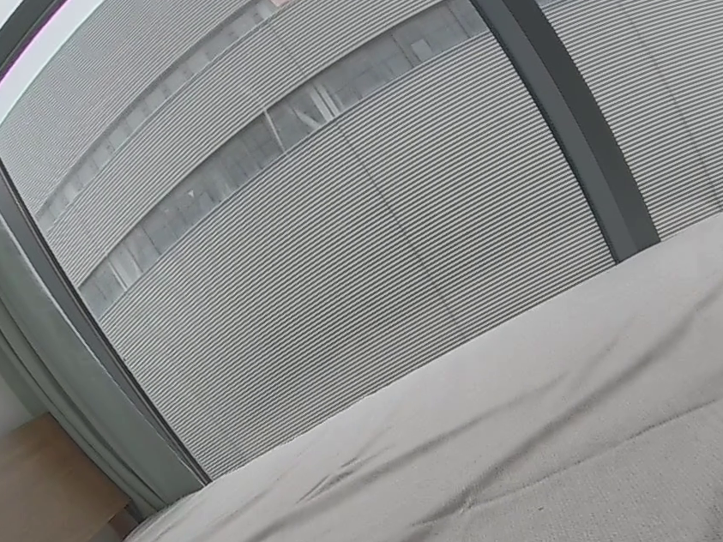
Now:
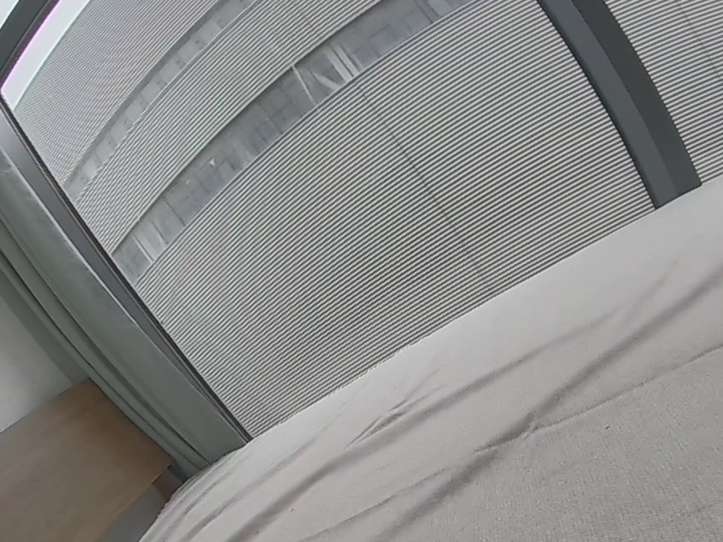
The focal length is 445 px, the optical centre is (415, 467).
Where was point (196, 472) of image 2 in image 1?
[153, 513]
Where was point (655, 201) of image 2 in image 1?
[615, 256]
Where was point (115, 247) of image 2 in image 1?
[86, 276]
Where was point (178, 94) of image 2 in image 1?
[152, 132]
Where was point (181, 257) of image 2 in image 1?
[152, 289]
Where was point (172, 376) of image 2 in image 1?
[132, 414]
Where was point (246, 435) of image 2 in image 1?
[205, 477]
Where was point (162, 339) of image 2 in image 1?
[124, 376]
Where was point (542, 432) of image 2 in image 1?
[478, 508]
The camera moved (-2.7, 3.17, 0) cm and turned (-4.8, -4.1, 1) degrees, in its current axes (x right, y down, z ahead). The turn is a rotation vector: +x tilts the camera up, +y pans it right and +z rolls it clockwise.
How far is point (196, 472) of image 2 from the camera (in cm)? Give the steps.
In image 1: (153, 513)
Lens distortion: too large to triangulate
Depth: about 134.4 cm
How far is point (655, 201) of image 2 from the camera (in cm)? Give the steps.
In image 1: (615, 256)
Lens distortion: too large to triangulate
Depth: about 89.2 cm
